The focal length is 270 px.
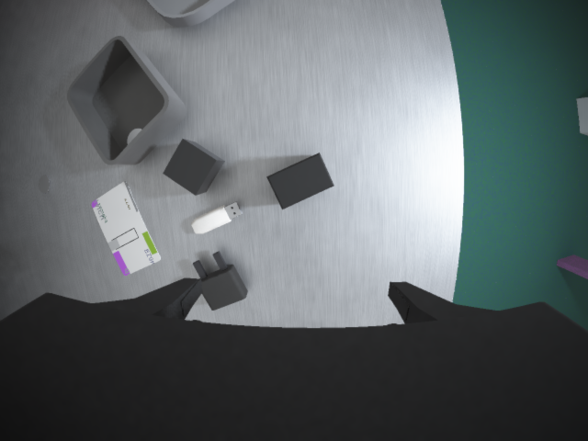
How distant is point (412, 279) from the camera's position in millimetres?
257

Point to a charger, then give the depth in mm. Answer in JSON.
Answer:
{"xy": [220, 284], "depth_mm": 230}

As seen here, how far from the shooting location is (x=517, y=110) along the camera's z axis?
1025mm

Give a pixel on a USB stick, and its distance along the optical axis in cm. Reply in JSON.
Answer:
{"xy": [216, 218], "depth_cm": 22.8}

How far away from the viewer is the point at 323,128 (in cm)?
22.6

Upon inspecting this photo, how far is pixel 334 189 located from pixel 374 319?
0.14 metres

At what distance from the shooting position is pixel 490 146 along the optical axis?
105.9 centimetres

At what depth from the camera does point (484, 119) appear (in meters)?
1.03

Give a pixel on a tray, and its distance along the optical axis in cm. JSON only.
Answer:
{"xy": [124, 103], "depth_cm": 20.8}

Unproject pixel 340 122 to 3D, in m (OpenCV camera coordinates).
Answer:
(0.041, -0.086, 0.225)

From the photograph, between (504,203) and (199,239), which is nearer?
(199,239)

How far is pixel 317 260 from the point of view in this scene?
0.814ft

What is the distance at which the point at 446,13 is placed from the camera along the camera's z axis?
0.92m

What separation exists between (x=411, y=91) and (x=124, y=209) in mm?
302

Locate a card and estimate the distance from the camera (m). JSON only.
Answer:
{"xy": [125, 230], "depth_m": 0.234}

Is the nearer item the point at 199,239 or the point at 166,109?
the point at 166,109

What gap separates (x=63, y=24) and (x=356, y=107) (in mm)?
372

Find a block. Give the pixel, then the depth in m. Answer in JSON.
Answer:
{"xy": [193, 166], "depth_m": 0.196}

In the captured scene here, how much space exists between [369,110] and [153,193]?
0.21m

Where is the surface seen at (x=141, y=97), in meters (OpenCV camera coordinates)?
(-0.145, -0.116, 0.208)

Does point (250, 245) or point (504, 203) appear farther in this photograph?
point (504, 203)

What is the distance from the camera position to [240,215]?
0.24m
